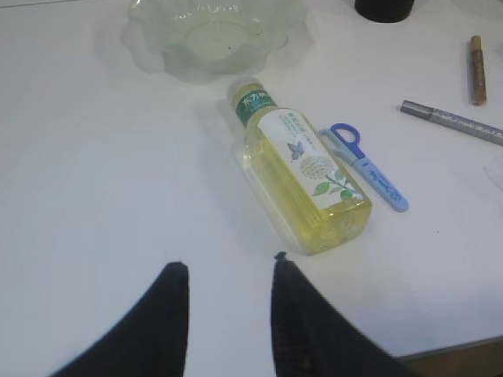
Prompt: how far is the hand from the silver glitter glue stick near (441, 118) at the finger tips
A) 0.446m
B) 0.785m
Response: A) 0.446m

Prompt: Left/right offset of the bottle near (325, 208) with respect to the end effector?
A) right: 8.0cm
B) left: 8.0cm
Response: A) right: 8.0cm

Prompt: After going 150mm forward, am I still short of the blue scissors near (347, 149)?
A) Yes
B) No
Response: A) Yes

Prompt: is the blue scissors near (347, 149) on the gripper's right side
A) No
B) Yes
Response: B) Yes

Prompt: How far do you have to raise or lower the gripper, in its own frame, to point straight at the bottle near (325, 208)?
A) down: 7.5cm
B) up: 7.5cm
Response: A) down: 7.5cm

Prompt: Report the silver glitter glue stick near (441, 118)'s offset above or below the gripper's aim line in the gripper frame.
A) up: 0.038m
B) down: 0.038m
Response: B) down: 0.038m

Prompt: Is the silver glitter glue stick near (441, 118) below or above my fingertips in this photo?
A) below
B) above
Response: B) above

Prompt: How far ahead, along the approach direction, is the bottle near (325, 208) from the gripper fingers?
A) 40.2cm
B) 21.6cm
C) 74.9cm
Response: B) 21.6cm

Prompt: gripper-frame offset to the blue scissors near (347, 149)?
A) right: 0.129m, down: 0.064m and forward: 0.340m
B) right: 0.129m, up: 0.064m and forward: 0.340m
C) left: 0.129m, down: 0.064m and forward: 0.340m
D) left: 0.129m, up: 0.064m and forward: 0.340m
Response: A) right: 0.129m, down: 0.064m and forward: 0.340m

